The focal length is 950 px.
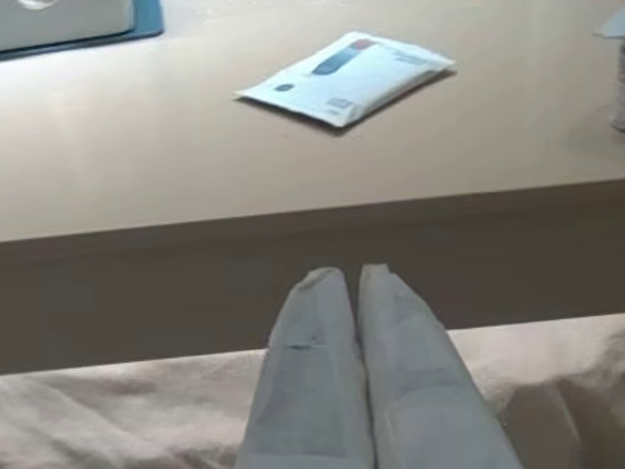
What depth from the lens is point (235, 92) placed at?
0.693 metres

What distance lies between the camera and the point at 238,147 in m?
0.618

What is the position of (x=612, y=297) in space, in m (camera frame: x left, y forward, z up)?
(-0.187, 0.601, -0.041)

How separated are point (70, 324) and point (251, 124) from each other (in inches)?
7.10

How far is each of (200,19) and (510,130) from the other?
1.069 ft

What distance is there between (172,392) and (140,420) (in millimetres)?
39

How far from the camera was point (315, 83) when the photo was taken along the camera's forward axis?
2.218 ft

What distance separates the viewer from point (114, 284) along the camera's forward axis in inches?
22.22

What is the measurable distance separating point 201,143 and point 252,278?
0.358 ft

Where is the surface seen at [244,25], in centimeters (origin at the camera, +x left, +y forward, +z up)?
(5.9, 80.5, 17.0)

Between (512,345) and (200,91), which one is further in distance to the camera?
(512,345)

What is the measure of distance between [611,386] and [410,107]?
1.140 ft

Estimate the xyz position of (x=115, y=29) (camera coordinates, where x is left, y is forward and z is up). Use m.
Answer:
(0.163, 0.796, 0.166)

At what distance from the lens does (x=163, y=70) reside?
28.94 inches

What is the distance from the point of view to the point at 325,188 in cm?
56.6

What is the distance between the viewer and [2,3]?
2.523 ft

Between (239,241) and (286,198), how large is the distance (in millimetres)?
37

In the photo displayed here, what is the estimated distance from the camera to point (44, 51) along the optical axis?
789mm

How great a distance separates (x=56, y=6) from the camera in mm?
777
